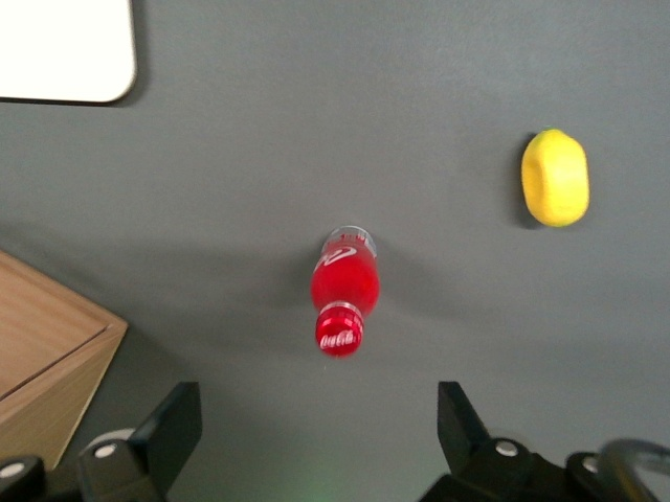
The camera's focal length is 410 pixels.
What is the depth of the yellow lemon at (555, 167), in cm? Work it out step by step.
Real size: about 8.3 cm
Endpoints: (555, 129), (555, 226)
Apparent size = 226 - 129 = 97 px
Distance = focal length * real size / apparent size = 410 * 8.3 / 97 = 35.1 cm
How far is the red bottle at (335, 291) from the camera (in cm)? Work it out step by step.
Real size: about 4.8 cm
Endpoints: (311, 291), (378, 291)
Apparent size = 378 - 311 = 67 px
Distance = focal length * real size / apparent size = 410 * 4.8 / 67 = 29.4 cm
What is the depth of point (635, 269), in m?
0.396
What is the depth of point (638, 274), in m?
0.397
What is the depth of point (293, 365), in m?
0.440
